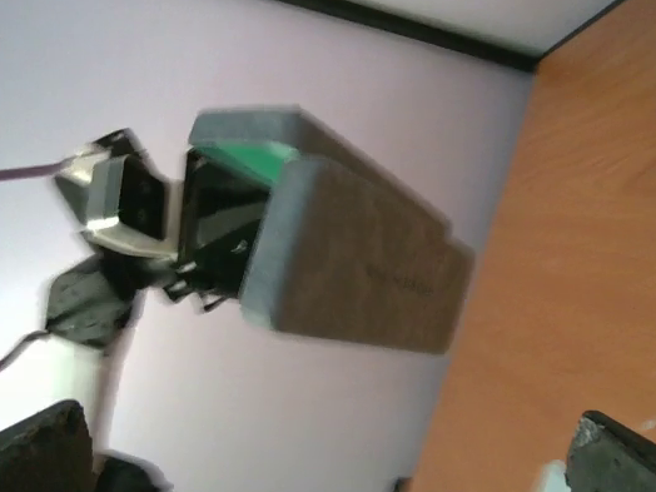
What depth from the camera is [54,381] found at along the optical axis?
42.5 centimetres

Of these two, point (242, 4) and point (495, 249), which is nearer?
point (495, 249)

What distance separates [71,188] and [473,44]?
69.2 centimetres

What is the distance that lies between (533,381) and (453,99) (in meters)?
0.50

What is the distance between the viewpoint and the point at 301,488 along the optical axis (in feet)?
2.77

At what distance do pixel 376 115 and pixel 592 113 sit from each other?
0.37 metres

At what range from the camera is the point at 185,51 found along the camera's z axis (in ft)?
2.57

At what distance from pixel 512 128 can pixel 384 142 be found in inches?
8.23

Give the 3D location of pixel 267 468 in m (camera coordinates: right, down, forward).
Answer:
(-0.106, 0.388, 0.841)

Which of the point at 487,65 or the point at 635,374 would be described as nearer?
the point at 635,374

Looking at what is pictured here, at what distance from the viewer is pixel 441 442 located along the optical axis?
2.122 feet

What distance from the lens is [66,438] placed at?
0.08 metres

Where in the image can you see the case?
(356,273)

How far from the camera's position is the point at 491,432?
51.4 centimetres

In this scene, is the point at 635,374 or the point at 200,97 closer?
the point at 635,374

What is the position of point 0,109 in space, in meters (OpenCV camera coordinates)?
(-0.534, -0.223, 0.791)

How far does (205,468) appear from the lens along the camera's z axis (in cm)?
83.7

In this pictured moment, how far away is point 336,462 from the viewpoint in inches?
33.14
